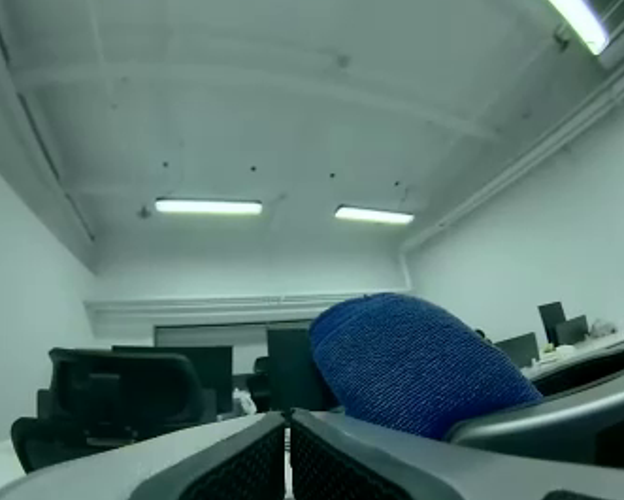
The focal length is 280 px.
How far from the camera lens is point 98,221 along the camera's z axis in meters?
3.604

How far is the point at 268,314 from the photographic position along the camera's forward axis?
4.218m

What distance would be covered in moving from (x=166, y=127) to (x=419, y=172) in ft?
10.886

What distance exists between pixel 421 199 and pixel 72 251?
5.221 metres

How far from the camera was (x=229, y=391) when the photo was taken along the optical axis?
1.375 meters

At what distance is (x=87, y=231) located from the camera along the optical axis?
11.424 feet

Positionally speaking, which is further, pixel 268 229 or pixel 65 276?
pixel 268 229

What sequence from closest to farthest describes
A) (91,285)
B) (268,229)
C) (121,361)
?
(121,361), (91,285), (268,229)

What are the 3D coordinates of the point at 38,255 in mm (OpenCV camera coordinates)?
(-2593, 9, 2017)

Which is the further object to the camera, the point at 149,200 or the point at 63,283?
the point at 149,200

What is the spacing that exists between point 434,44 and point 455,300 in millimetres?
3416

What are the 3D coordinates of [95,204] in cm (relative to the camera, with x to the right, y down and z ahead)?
(-298.5, -68.3, 329.8)

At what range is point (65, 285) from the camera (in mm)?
2532

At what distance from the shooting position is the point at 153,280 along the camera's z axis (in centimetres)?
377.2

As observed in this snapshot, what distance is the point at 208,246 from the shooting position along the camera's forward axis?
4.209 m

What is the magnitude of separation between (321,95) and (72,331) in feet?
12.531

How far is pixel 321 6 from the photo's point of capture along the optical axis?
1.897 m

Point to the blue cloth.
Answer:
(408, 366)
